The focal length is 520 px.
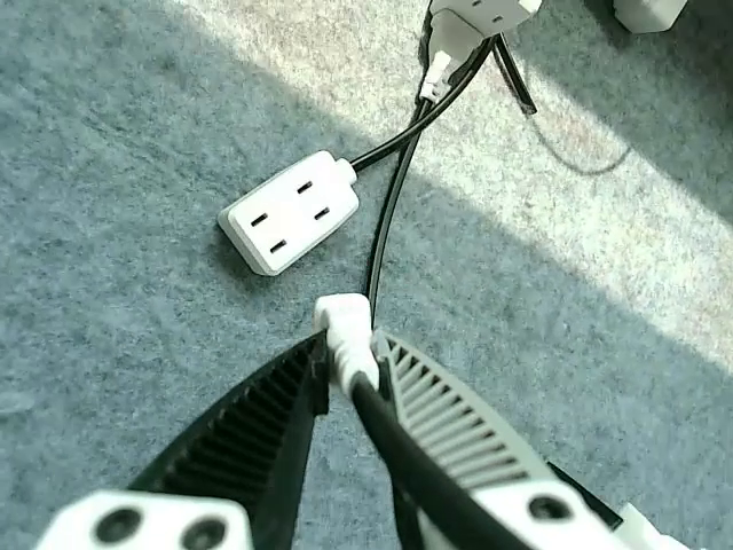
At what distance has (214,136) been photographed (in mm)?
200

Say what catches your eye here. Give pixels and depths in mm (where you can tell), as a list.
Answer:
- white plastic outlet block (289,213): 192 mm
- small white two-prong plug (341,315)
- black cord (383,235)

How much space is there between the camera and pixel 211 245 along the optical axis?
200mm

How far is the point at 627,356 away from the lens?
1.012 feet

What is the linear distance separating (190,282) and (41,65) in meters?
0.09

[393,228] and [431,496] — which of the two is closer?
[431,496]

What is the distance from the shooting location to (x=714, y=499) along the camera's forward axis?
1.158ft

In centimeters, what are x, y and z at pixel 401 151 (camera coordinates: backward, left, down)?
(-23.7, -1.6, -5.6)

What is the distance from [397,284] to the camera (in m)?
0.24

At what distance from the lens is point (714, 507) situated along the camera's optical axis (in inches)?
13.90

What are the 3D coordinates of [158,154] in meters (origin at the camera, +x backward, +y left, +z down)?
(-0.191, 0.076, -0.044)

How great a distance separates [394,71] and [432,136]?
34 millimetres

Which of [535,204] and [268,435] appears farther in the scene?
[535,204]

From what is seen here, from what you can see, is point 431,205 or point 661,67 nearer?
point 431,205

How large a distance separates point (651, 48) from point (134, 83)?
11.62 inches

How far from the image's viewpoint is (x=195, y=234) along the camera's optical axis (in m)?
0.20

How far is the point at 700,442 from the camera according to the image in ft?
1.13

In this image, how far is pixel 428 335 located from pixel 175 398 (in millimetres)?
114
